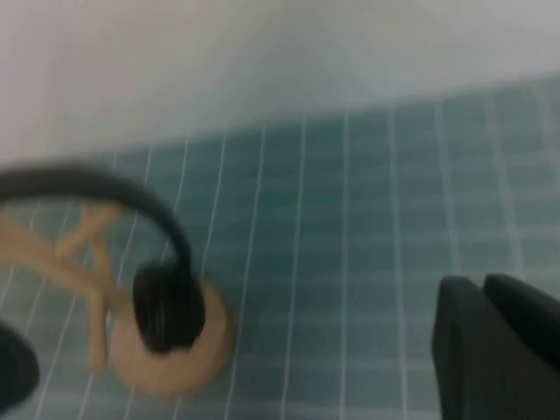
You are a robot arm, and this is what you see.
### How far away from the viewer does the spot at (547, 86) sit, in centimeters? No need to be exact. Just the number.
49

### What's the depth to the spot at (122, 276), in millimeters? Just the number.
523

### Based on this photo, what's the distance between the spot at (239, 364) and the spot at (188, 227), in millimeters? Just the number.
159

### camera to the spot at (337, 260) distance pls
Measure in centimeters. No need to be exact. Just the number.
46

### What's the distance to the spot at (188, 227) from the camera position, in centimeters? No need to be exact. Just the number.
53

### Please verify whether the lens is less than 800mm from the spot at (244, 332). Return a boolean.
true

